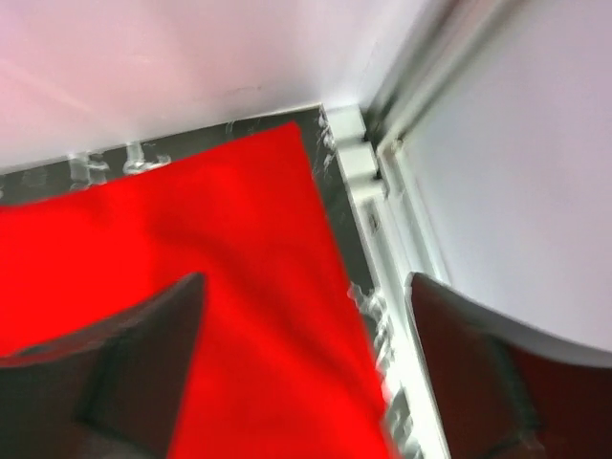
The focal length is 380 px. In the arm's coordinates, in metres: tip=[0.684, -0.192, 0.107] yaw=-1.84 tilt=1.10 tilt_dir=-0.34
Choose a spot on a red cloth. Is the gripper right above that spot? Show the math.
Red cloth: pixel (191, 230)
Where the gripper would land: (292, 295)
Offset right in the picture ≈ -0.060 m
Offset up in the picture ≈ 0.037 m
Picture right, in the arm's axes = (cos(yaw), sin(yaw)) = (cos(-1.84), sin(-1.84)) = (-0.266, -0.964)
Picture up, in the arm's axes = (-sin(yaw), cos(yaw)) = (0.964, -0.266)
Move = offset right × picture right + offset up × picture up = -0.060 × (-0.266, -0.964) + 0.037 × (0.964, -0.266) = (0.052, 0.048) m
Target = tip + move = (0.684, -0.192) + (0.052, 0.048) = (0.736, -0.144) m
Distance to move = √(0.052² + 0.048²) = 0.071 m
Lined up (within 0.02 m)? 0.071 ≥ 0.02, so no
